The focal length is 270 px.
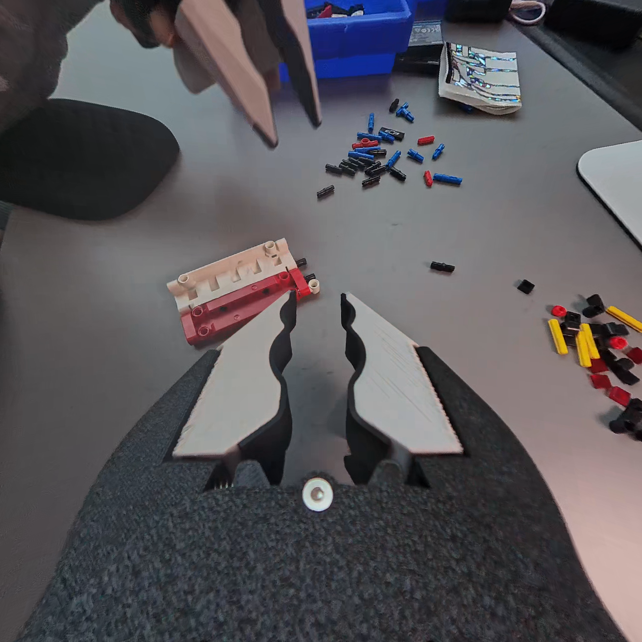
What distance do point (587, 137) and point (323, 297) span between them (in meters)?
0.297

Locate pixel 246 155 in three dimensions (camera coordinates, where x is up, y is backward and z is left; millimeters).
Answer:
(159, -259, 71)

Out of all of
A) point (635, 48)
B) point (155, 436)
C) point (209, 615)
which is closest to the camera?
point (209, 615)

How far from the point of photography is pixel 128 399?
0.557 ft

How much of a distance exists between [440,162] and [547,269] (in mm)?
132

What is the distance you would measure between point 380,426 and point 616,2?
54.2cm

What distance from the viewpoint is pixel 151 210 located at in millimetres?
235

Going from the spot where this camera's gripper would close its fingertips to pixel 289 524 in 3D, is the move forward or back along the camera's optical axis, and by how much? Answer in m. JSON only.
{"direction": "back", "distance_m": 0.105}

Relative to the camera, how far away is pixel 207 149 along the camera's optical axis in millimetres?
265

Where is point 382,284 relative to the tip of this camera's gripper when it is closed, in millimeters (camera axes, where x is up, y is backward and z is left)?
(12, -45, -45)

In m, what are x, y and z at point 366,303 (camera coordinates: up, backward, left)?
(0.013, -0.192, -0.033)

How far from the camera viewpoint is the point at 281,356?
3.97 inches

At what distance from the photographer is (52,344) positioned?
0.186 m

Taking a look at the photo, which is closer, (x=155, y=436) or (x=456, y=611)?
(x=456, y=611)

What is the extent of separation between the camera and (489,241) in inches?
8.24

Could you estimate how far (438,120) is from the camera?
270mm

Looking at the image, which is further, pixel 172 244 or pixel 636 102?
pixel 636 102

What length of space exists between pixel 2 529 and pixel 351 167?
33.4 cm

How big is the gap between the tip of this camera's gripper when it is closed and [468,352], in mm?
104

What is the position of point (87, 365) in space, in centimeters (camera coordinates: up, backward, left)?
(-3.0, -17.9, 15.6)

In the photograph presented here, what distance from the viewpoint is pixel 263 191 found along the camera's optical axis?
0.240 m

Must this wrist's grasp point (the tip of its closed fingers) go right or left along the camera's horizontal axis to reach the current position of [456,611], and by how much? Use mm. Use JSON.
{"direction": "right", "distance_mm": 20}

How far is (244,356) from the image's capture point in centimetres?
9.1

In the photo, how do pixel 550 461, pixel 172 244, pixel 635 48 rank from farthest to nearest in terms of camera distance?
pixel 635 48, pixel 172 244, pixel 550 461

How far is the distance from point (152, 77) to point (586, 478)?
53.8 centimetres

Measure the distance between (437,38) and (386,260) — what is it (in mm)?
283

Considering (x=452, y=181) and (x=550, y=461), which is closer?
(x=550, y=461)
